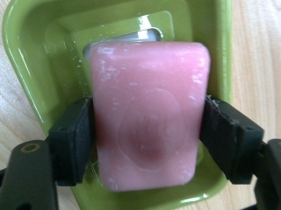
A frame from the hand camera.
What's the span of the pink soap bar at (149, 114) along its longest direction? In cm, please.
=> 6.5
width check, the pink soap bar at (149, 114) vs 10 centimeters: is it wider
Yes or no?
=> No
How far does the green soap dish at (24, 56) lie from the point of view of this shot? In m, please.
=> 0.073
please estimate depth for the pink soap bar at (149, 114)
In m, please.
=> 0.078
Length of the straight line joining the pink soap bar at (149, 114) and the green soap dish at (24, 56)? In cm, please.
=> 5.3
